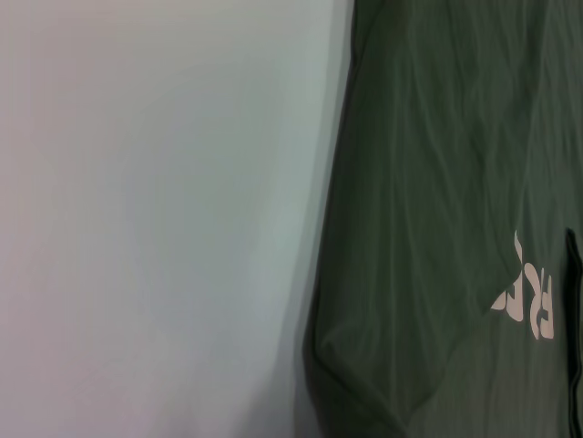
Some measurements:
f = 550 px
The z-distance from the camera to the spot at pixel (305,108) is 23 cm.
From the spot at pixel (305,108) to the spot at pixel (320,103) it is 1 cm.
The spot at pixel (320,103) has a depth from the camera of 23 cm.
